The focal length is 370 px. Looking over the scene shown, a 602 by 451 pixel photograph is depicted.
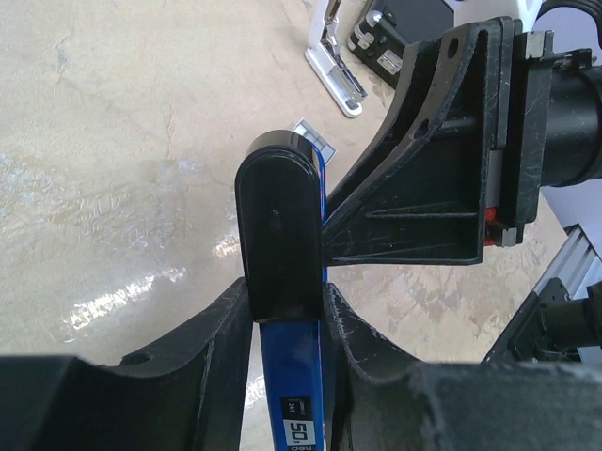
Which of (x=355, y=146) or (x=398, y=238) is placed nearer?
(x=398, y=238)

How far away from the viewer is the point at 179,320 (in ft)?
0.93

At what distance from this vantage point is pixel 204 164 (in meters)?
0.34

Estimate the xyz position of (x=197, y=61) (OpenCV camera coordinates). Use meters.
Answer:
(-0.113, -0.172, 0.375)

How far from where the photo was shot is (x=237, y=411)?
0.10 m

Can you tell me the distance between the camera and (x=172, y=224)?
0.30 metres

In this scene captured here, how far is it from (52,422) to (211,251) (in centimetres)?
29.0

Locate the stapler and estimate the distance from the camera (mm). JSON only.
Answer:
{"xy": [277, 225], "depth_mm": 117}

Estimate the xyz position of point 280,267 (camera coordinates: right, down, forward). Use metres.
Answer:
(-0.009, 0.013, 0.123)

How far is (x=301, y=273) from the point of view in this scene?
12.4 cm

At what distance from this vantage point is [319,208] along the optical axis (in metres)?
0.12

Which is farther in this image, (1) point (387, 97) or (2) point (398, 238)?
(1) point (387, 97)

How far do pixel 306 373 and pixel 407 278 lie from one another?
1.000 feet

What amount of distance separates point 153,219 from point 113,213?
30mm

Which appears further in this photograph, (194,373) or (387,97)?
(387,97)

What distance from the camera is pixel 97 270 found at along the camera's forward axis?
0.868 ft

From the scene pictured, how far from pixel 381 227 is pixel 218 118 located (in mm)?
252

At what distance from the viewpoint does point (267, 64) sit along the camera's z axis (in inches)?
16.80
